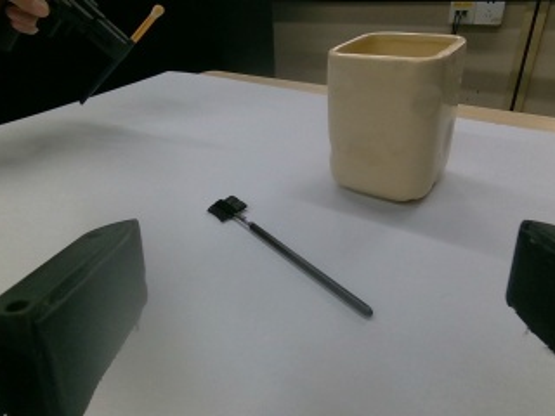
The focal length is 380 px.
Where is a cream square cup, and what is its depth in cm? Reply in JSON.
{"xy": [394, 70], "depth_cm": 23.9}
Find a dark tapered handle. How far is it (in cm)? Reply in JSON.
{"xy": [351, 299], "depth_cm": 21.8}
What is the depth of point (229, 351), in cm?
19.8
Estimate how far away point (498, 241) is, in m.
0.251
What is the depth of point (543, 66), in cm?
127.2
